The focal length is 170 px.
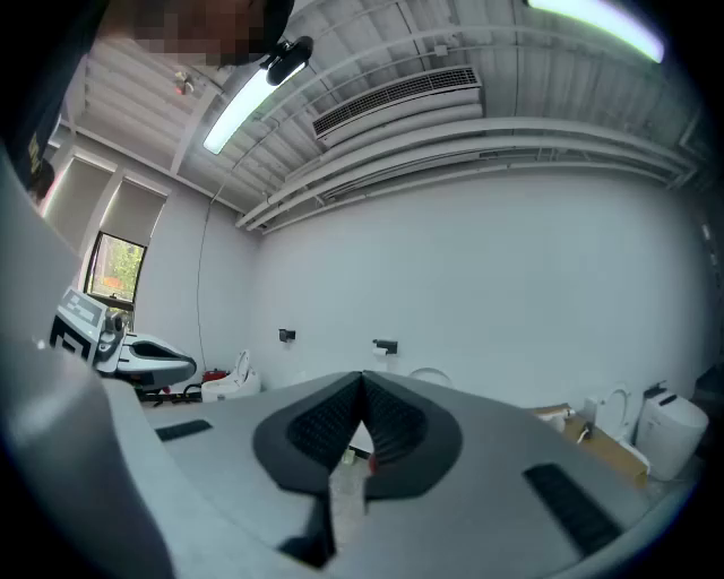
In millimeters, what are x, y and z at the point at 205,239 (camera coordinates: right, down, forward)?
(-2223, -652, 1913)

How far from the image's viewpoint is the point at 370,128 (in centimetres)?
109.2

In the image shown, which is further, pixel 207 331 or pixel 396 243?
pixel 207 331

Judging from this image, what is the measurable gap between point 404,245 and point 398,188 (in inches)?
23.63

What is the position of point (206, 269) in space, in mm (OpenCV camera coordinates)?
(-2147, -206, 1910)

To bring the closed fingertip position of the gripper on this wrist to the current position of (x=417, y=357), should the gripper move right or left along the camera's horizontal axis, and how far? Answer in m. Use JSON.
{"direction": "right", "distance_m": 0.429}

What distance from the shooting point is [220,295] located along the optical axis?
2.047 metres

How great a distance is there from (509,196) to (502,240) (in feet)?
1.417

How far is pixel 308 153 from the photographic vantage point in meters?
1.572

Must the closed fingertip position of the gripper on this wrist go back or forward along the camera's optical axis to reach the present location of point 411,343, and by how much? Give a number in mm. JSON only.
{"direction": "forward", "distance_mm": 1088}

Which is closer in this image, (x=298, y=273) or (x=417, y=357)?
(x=417, y=357)

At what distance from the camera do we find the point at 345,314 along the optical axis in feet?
5.007

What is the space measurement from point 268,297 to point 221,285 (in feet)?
2.560

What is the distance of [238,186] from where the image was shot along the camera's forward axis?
194.0 cm

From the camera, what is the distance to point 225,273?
7.078ft

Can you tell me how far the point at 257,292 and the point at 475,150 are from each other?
3.138 meters

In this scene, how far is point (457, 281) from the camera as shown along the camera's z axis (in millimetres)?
1135

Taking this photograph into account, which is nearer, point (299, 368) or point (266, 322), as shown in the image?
point (299, 368)

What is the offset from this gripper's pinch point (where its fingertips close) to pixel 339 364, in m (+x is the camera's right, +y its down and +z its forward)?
(-0.169, 0.665, 1.325)

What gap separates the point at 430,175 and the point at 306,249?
1.592 m

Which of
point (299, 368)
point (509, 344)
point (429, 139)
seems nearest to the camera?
point (509, 344)

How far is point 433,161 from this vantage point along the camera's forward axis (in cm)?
125.4

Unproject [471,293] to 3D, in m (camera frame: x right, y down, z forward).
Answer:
(0.780, 0.064, 1.068)

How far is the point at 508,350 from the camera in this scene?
2.816ft

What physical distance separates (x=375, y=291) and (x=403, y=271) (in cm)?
28.7

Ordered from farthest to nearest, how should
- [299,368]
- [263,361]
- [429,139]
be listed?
[263,361] > [299,368] > [429,139]

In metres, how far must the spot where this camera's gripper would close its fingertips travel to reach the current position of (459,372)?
1.233
